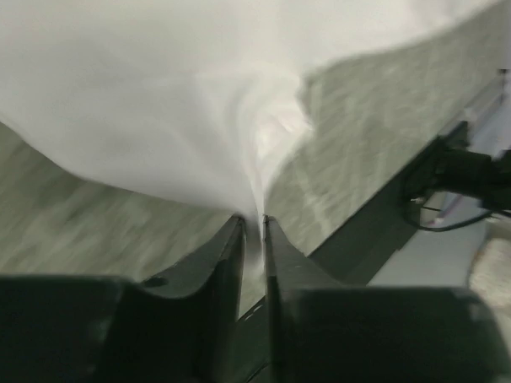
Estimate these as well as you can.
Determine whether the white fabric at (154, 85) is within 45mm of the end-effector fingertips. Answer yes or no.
No
